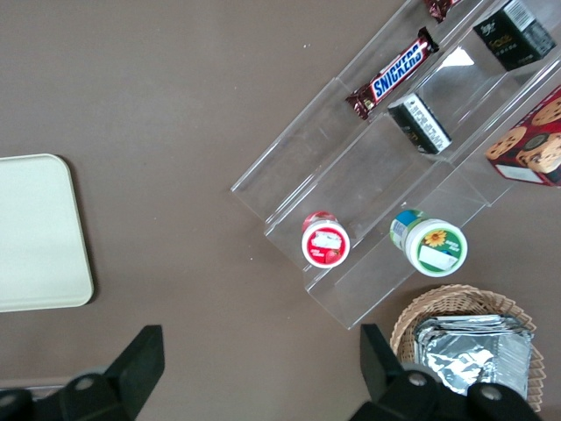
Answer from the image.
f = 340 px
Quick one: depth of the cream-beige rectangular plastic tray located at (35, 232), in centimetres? 57.6
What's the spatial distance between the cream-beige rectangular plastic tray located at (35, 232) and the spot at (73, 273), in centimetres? 9.3
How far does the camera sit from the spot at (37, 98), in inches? 21.2
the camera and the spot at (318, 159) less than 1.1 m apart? yep
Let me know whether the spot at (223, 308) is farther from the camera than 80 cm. nope
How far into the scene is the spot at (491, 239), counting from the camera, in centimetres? 55.5
